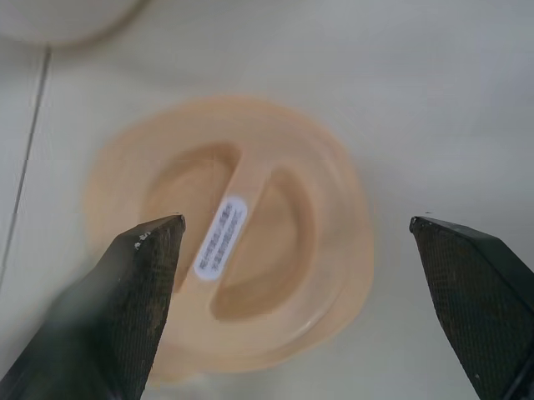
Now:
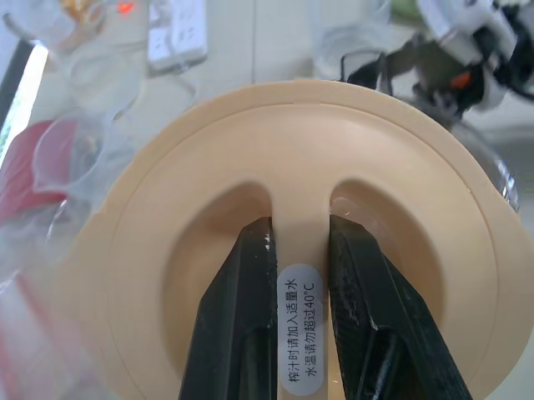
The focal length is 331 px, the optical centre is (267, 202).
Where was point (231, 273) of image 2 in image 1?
on the gripper
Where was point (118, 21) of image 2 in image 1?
out of view
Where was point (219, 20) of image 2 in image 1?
out of view
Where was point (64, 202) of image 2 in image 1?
out of view
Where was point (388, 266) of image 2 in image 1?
on the gripper
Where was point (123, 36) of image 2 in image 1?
out of view
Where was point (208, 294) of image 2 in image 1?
on the gripper
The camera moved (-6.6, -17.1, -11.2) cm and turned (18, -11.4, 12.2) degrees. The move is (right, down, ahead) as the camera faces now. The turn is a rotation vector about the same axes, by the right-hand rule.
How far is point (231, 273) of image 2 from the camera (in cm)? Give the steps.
Same point in image 1: it moves with the camera, so can't triangulate
Depth ≈ 7.1 cm
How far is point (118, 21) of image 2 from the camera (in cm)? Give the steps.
Same point in image 1: out of view, so can't triangulate
Depth ≈ 53.5 cm
